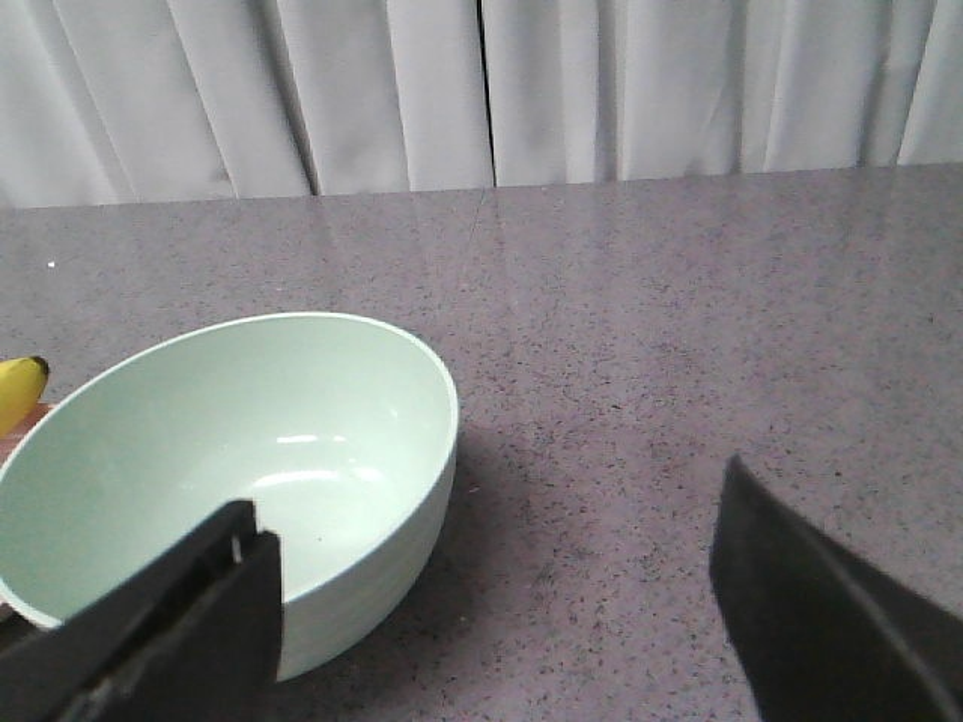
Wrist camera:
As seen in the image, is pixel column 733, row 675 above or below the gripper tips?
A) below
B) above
A
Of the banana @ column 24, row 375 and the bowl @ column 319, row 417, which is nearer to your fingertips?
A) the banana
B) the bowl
B
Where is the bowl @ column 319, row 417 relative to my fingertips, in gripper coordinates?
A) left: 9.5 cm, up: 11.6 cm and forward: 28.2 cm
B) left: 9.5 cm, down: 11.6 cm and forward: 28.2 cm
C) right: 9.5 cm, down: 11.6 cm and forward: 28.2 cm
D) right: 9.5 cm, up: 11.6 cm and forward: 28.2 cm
B
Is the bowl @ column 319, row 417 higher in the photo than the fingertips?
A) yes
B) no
A
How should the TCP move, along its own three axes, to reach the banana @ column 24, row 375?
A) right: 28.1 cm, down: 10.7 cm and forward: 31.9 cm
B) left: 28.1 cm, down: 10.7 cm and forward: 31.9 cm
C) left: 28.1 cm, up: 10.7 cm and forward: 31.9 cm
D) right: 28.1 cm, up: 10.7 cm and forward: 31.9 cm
B
